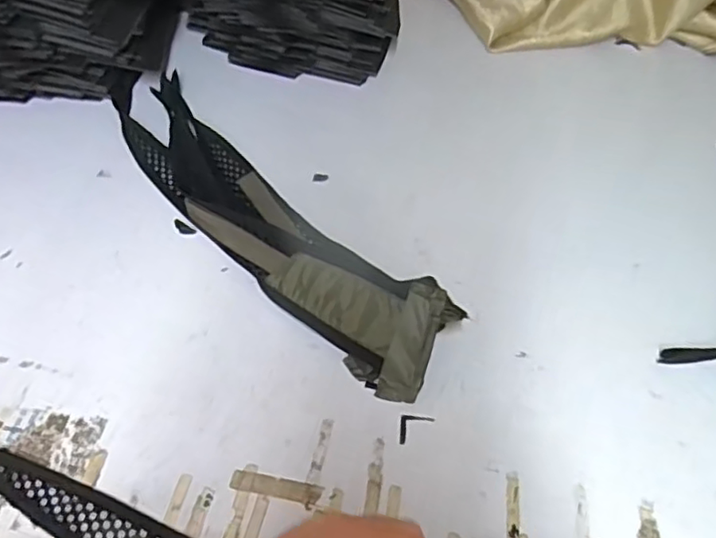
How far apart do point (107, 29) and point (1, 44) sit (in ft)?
0.37

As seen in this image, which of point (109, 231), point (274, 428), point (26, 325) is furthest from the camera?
point (109, 231)

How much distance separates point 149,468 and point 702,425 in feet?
1.47

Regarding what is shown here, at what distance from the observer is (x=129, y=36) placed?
68.5 cm

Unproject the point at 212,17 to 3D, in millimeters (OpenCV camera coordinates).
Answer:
(-173, -300, 750)

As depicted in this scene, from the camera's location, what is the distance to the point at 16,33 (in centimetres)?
64.8

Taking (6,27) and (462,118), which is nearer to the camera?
(6,27)

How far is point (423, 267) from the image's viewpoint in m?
0.61

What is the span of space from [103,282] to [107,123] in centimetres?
21.2

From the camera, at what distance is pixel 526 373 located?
1.779ft

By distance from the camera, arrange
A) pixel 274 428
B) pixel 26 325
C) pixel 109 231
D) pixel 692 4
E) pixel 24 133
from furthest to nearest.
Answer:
pixel 692 4 > pixel 24 133 > pixel 109 231 > pixel 26 325 > pixel 274 428

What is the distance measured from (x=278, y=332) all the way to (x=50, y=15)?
0.41 meters

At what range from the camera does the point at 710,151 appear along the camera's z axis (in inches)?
28.51

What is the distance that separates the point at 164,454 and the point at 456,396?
0.786 ft

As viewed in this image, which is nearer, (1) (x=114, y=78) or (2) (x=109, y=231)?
(2) (x=109, y=231)

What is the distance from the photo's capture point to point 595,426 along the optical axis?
51.5cm

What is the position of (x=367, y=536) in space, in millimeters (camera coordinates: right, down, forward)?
(5, 123, 289)

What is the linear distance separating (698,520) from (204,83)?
658mm

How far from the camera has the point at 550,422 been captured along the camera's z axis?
0.52 meters

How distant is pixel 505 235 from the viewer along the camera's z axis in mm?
637

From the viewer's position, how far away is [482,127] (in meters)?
0.74

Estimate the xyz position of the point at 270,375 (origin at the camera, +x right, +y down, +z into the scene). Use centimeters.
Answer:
(-7.4, 9.0, 53.1)

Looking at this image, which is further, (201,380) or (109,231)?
(109,231)
